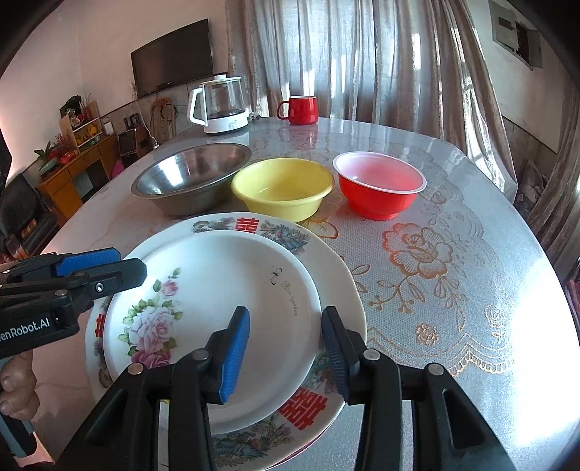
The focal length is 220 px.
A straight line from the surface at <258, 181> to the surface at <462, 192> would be 36.5 centimetres long.
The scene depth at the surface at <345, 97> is 134.3 centimetres.
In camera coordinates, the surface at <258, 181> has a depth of 27.4 centimetres.
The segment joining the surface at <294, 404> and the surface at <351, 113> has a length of 183.2 centimetres.
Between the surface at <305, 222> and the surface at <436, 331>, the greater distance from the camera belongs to the surface at <305, 222>.
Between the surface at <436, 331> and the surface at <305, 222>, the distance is 17.5 centimetres.
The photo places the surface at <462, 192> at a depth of 30.6 centimetres.
